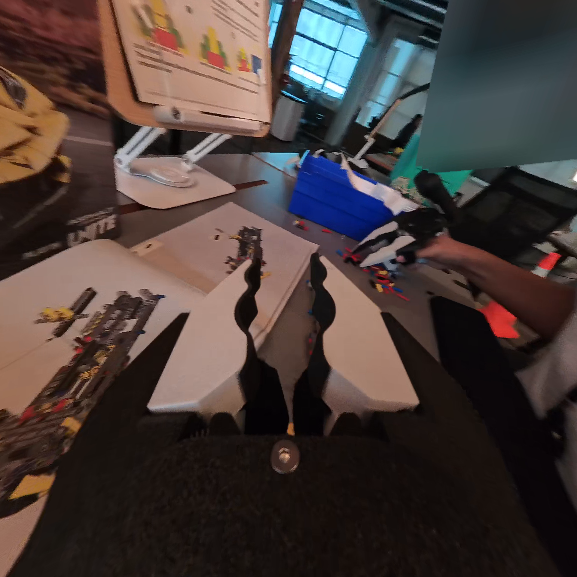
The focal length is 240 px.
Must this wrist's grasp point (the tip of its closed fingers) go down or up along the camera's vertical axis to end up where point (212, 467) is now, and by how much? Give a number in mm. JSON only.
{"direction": "down", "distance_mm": 50}

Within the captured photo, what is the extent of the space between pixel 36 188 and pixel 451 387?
11.69 inches

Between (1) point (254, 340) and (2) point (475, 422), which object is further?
(1) point (254, 340)

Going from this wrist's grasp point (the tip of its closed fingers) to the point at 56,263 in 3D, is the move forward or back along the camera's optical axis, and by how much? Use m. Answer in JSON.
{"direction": "forward", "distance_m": 0.057}

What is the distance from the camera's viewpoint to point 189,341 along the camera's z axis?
3.20 inches

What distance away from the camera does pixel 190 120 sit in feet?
1.004

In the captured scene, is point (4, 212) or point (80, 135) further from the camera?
point (80, 135)

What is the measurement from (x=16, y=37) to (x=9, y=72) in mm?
20

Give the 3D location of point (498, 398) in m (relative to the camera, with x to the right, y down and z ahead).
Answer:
(0.249, 0.131, 0.287)

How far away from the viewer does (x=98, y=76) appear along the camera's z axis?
20.0 cm

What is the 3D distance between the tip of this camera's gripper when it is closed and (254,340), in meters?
0.108

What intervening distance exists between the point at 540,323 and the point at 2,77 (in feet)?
2.299

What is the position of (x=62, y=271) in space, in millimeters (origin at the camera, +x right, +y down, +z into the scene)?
(-195, -15, 209)

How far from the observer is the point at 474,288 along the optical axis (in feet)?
3.418

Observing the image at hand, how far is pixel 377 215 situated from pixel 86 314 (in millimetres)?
514

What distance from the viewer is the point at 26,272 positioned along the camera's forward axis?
19.8 cm

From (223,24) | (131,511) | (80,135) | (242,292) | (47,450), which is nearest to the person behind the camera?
(131,511)

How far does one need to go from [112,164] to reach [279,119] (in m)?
5.424

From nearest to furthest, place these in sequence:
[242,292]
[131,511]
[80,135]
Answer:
[131,511], [242,292], [80,135]

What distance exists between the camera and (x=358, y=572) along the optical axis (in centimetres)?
3.7

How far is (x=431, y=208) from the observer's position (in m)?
0.447

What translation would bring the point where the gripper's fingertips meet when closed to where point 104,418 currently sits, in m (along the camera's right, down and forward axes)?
(-0.045, 0.047, -0.093)

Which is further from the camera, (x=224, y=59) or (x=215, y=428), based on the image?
(x=224, y=59)

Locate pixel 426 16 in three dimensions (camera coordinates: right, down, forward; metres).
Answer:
(2.524, -4.980, 4.435)

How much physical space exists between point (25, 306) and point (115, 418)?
20.4cm

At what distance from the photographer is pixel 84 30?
179 millimetres

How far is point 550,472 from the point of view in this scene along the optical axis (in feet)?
0.760
